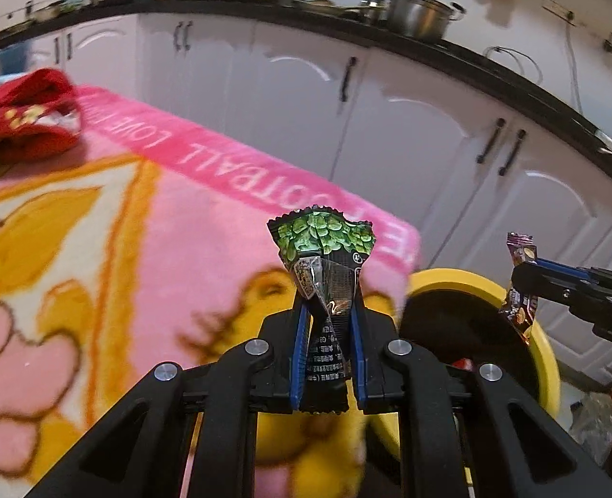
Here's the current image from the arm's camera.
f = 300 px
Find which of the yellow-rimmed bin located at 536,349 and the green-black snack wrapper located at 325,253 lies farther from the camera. My answer is the yellow-rimmed bin.
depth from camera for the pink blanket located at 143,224 24.8 cm or so.
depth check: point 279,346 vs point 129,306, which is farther That's point 129,306.
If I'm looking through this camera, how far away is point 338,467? Looks like 14.6 cm.
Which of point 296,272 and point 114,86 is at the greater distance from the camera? My answer is point 114,86.
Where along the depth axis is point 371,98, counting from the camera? It's roughly 67.4 cm from the lens.
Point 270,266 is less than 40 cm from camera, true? yes
